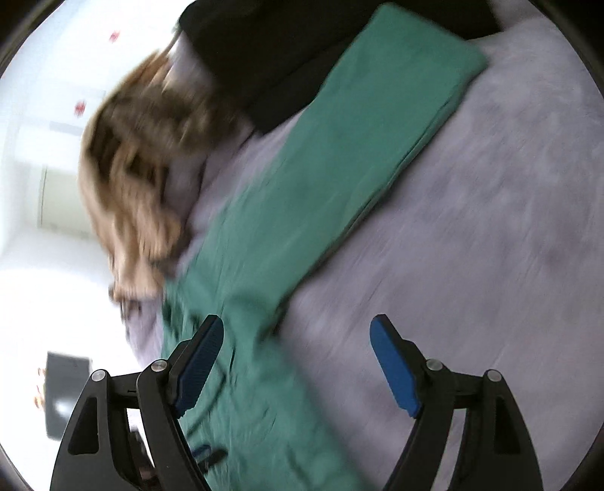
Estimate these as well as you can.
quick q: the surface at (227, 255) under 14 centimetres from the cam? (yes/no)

no

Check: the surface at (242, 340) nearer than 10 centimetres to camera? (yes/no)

no

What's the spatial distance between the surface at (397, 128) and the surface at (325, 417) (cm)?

25.8 centimetres

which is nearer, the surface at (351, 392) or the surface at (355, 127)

the surface at (351, 392)

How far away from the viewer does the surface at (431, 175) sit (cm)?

14.8 centimetres

